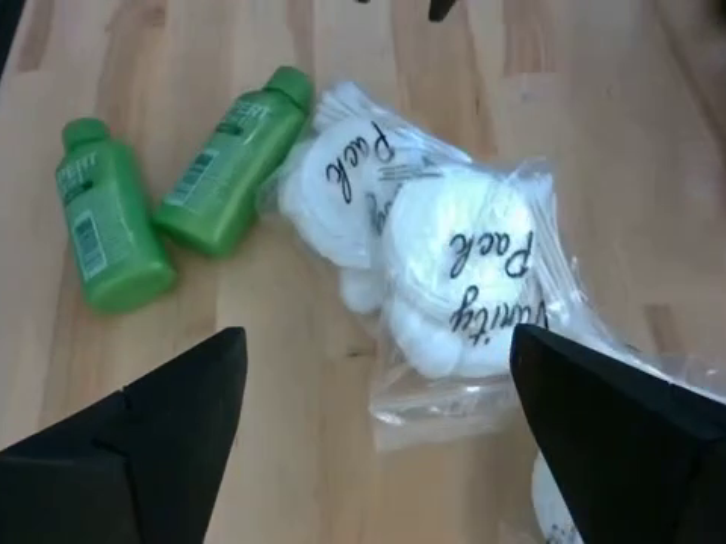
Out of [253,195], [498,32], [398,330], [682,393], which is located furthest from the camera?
[498,32]

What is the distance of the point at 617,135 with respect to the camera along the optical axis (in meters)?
0.235

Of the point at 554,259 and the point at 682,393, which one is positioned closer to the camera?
the point at 682,393

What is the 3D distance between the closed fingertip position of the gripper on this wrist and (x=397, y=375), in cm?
6.3

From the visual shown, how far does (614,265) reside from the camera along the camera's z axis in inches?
8.24

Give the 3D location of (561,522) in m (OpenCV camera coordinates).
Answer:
(0.062, 0.078, 0.155)

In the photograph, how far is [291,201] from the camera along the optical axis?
0.202 meters

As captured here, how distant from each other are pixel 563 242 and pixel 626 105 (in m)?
0.085

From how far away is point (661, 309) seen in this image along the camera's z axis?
0.201 meters

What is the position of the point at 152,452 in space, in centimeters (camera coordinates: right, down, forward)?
(-2.7, 2.3, 6.2)

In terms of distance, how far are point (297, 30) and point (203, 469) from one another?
26.1cm

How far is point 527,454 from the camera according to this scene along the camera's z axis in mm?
182

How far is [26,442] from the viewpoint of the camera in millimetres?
59

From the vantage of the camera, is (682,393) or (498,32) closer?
(682,393)

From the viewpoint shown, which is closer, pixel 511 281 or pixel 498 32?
pixel 511 281

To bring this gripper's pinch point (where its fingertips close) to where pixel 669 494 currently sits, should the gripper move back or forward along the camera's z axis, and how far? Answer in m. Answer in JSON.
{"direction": "back", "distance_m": 0.044}

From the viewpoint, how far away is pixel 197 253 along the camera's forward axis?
22.3 cm

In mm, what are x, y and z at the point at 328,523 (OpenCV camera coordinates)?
(-12, 90, 176)

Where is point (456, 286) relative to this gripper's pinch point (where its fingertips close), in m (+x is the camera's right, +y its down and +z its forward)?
(0.026, -0.013, 0.062)

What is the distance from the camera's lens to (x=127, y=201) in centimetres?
20.9

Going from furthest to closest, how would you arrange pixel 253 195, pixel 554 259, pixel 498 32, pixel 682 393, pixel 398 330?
pixel 498 32 → pixel 253 195 → pixel 554 259 → pixel 398 330 → pixel 682 393

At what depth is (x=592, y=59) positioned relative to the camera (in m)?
0.255

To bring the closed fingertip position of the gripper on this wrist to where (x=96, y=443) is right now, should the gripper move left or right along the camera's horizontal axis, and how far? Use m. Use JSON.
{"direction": "left", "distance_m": 0.038}

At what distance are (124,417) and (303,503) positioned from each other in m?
0.133

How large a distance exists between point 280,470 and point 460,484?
0.218 ft

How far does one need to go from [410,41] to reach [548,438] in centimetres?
23.5

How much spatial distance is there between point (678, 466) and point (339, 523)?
0.456 feet
